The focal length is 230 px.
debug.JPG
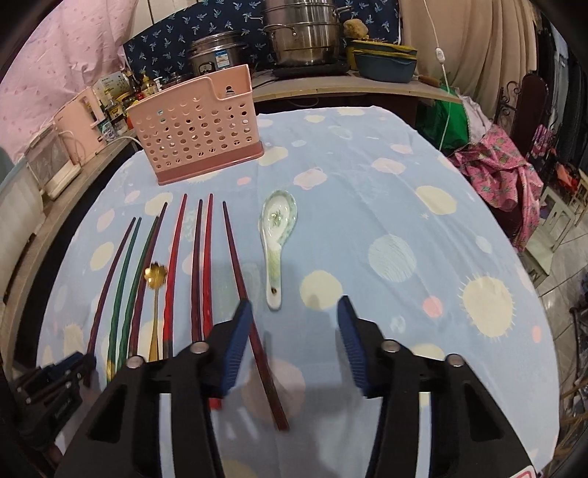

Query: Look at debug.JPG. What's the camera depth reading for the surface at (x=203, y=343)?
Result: 76 mm.
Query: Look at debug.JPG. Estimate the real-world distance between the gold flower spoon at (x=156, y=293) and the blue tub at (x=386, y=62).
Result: 816 mm.
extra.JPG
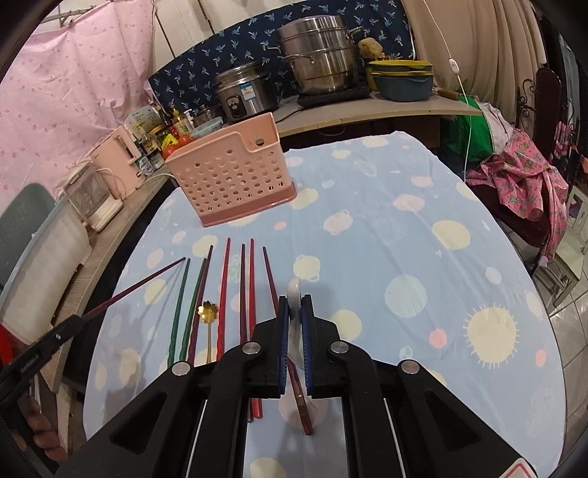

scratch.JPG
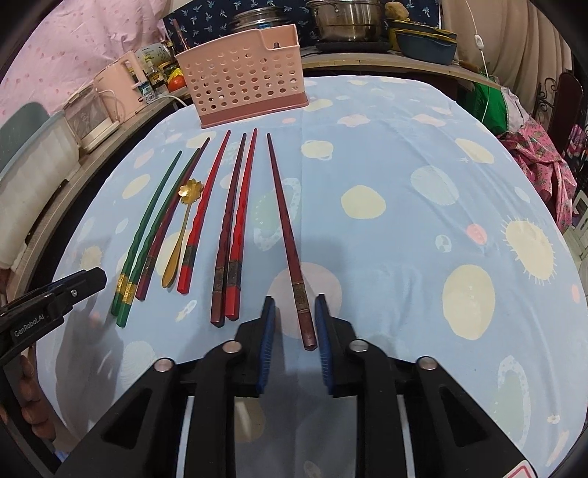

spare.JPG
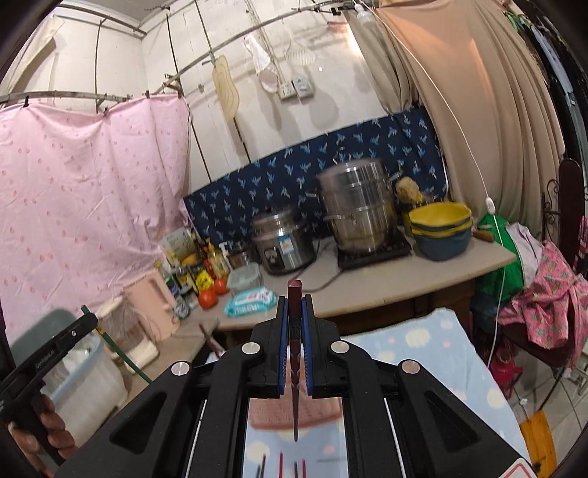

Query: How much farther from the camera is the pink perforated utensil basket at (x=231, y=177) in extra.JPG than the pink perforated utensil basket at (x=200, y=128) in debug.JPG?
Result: 70 mm.
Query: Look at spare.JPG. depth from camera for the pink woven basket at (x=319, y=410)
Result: 319 mm.
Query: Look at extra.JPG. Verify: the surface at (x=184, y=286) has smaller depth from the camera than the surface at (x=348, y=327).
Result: Nope.
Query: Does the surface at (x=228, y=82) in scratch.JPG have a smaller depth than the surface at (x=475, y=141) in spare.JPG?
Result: Yep.
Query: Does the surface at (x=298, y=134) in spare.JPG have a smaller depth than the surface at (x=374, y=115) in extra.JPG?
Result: Nope.
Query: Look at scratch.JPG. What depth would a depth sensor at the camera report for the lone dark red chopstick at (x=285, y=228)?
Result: 163 mm.
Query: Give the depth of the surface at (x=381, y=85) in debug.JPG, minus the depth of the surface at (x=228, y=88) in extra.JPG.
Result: -218 mm.
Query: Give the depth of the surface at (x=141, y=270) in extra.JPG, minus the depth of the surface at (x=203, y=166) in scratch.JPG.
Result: 128 mm.
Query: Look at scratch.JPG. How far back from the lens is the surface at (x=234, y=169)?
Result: 221 mm.
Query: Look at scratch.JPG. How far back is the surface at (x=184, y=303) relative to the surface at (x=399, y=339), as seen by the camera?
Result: 36 mm.
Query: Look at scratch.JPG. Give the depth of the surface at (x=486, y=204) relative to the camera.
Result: 144 mm.
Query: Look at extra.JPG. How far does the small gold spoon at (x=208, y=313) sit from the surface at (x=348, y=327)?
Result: 165 mm.
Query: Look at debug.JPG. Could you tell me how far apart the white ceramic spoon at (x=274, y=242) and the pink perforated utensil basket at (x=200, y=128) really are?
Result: 206 mm.
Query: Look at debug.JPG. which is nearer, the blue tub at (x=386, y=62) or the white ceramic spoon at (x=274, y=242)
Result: The white ceramic spoon.
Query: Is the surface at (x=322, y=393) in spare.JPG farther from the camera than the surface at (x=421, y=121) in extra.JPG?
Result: Nope.
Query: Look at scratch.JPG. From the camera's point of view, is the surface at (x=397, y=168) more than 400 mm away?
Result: Nope.
